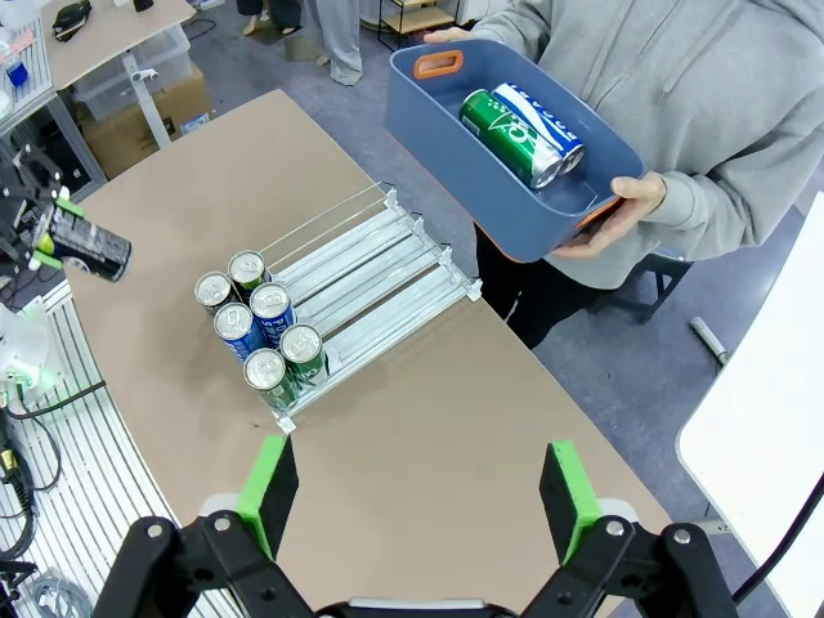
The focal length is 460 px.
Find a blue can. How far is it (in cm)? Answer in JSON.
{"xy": [271, 301], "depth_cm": 57.4}
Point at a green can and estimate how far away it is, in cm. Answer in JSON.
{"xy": [301, 344], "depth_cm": 55.6}
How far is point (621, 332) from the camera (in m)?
1.799
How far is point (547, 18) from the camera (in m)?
0.574
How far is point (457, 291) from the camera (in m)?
0.754
